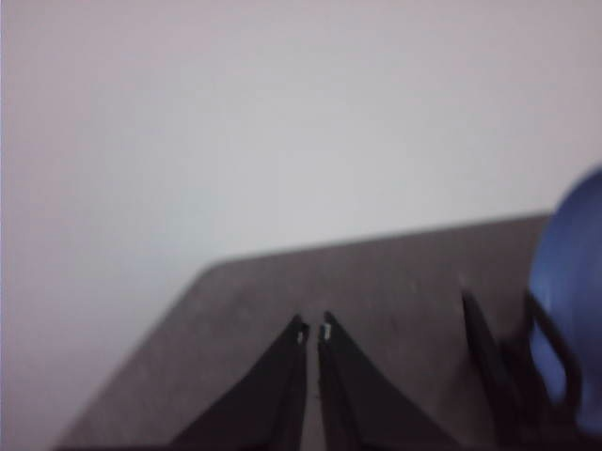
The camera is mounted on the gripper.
Between pixel column 575, row 127 and pixel column 104, row 334, the one closer to the camera is pixel column 575, row 127.
The estimated depth of pixel column 546, row 177 from the camera is 27.6 in.
Between pixel column 298, row 128 and pixel column 335, row 430, the one that lies farther from the camera is pixel column 298, row 128.
The camera sees pixel column 460, row 248 at a depth of 25.6 in.
